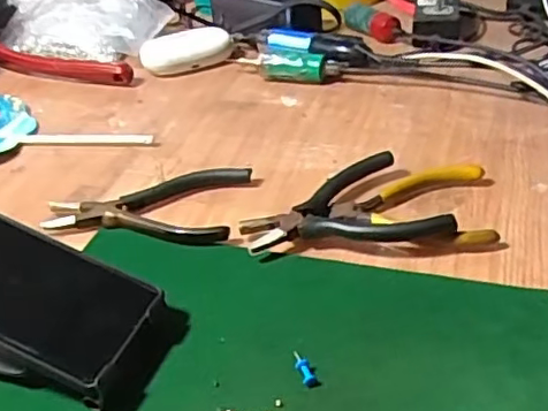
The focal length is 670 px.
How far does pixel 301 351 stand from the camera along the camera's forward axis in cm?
35.7

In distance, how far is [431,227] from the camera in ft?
1.329

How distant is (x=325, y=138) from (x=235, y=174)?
0.087 m

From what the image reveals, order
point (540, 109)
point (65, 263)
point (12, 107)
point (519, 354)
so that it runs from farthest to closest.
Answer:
point (12, 107), point (540, 109), point (65, 263), point (519, 354)

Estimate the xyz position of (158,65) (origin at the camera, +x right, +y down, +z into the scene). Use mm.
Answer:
(-115, -139, 668)

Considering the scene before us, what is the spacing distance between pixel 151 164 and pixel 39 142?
114 millimetres

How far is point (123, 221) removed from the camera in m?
0.461

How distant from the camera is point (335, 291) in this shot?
39.7cm

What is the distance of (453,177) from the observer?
46.9cm

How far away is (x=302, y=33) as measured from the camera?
2.145 ft

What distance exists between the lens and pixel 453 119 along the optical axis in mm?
550

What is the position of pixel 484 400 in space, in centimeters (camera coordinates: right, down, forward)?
(10.1, 9.4, 32.2)

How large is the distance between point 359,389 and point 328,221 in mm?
121

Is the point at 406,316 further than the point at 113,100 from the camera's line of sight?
No

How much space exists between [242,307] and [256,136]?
19.6 centimetres

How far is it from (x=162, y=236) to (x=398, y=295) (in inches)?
6.32

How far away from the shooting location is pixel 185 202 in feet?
1.589

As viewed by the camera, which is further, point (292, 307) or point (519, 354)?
point (292, 307)

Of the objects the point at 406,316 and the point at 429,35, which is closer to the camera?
the point at 406,316

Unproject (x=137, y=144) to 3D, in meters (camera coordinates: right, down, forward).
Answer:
(-0.114, -0.051, 0.558)

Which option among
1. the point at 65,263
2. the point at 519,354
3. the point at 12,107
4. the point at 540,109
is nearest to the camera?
the point at 519,354

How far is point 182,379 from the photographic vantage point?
1.148 feet

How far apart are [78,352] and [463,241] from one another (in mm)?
233
